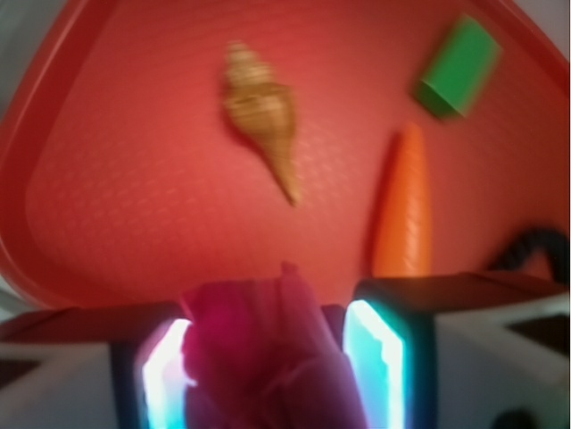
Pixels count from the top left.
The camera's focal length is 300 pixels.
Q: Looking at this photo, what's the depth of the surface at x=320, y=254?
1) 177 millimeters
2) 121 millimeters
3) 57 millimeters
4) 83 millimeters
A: 1)
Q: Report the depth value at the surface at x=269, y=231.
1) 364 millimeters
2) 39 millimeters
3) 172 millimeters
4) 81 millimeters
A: 3)
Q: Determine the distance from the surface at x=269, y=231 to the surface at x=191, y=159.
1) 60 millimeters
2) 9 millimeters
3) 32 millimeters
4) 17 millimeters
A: 1)
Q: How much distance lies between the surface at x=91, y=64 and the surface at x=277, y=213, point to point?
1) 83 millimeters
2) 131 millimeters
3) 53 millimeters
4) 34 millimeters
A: 2)
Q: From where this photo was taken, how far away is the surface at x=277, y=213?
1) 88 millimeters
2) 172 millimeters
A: 2)
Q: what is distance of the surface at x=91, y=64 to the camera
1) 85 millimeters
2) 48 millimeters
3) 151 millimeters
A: 3)
